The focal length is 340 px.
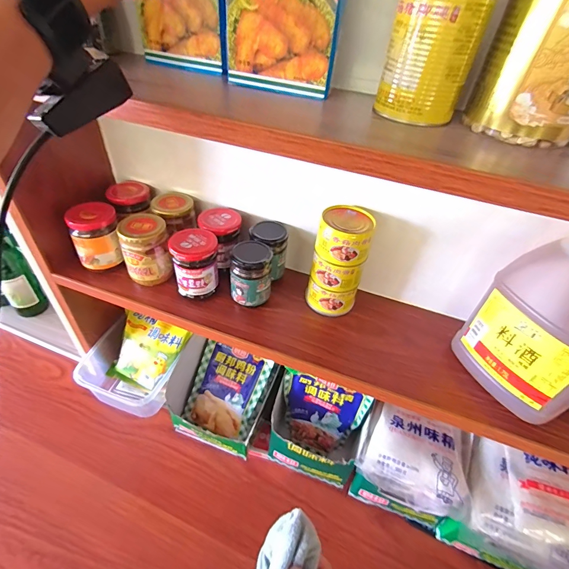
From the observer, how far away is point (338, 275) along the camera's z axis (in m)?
0.446

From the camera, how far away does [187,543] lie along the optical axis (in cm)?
51.7

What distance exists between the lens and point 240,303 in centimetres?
48.7

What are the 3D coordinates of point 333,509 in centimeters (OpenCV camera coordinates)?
(8.5, 38.7, 57.7)

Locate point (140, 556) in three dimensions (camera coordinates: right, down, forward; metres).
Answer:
(-0.214, 0.405, 0.499)

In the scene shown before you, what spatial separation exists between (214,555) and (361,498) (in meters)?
0.243

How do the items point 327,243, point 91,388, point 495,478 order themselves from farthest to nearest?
1. point 91,388
2. point 495,478
3. point 327,243

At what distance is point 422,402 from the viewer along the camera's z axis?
16.16 inches

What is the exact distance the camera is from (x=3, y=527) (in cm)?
50.9

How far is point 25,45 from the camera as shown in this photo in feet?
0.581

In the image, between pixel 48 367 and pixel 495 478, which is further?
pixel 48 367

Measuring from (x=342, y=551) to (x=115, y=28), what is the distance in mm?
816

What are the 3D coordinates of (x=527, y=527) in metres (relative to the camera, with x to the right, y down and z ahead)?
(0.312, 0.312, 0.430)

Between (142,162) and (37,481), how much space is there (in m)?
0.566

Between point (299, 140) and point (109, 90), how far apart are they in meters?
0.146

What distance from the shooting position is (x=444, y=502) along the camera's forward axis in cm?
45.6

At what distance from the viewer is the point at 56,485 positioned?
57.1 centimetres

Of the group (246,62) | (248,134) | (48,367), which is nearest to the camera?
(248,134)

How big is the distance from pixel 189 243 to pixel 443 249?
1.147ft

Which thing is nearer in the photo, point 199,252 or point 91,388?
point 199,252

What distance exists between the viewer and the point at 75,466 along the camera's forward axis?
596mm

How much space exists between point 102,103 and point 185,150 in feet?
0.946

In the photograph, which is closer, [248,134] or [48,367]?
[248,134]
